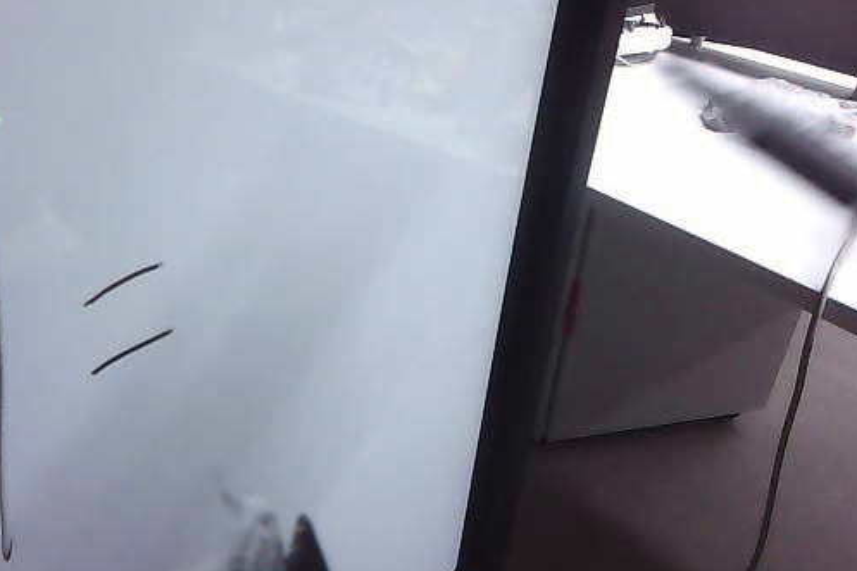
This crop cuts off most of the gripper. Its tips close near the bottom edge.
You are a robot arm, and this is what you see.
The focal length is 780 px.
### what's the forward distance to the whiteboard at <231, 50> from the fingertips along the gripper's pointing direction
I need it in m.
0.181 m.

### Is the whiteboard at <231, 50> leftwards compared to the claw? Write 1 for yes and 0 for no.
1

